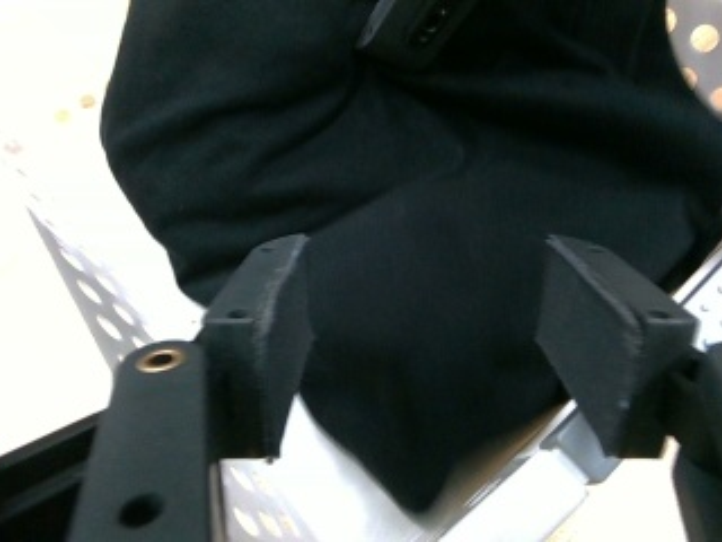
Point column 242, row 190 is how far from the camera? 6.8 in
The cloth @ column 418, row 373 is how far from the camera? 5.7 in
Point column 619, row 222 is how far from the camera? 6.2 in
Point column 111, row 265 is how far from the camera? 8.4 in
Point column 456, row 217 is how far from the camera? 6.5 in
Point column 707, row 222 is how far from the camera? 6.2 in
